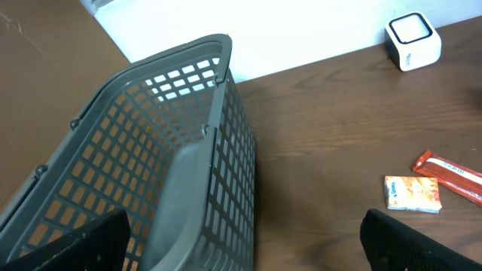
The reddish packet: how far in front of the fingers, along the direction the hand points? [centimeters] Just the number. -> 24.5
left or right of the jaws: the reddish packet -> right
